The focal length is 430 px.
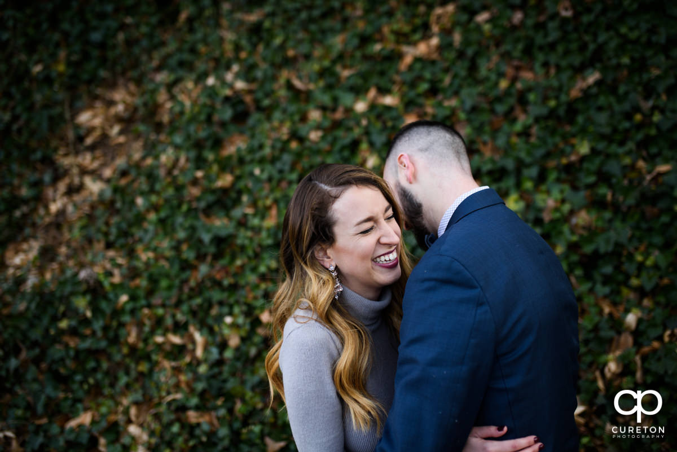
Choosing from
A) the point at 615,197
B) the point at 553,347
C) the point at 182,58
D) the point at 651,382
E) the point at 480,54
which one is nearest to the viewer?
the point at 553,347

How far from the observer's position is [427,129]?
2180 mm

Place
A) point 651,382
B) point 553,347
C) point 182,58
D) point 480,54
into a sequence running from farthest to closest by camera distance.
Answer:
1. point 182,58
2. point 480,54
3. point 651,382
4. point 553,347

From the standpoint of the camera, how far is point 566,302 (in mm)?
1618

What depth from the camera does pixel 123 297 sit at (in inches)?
150

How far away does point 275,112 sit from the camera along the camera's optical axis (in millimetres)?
4242

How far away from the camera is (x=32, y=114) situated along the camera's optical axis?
5.05 meters

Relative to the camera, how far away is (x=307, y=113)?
4164mm

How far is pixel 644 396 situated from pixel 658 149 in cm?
177

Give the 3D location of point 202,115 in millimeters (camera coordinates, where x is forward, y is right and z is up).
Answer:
(4391, -1391, 1123)

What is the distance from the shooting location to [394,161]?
2258 mm

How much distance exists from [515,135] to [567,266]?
118 cm

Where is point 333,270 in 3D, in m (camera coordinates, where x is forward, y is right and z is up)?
(1.98, -0.02, -0.20)

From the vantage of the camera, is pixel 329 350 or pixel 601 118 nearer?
pixel 329 350

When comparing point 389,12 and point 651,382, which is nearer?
point 651,382

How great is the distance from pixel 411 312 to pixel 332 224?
566 millimetres

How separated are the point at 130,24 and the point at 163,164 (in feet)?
7.09

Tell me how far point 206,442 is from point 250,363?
0.61m

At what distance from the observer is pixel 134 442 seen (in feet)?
10.6

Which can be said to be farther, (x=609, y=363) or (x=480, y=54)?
(x=480, y=54)

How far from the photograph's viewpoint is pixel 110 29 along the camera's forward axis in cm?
524

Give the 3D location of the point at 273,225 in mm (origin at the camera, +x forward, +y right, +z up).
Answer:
(3775, -572, 5)

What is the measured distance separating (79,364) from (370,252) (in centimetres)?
308
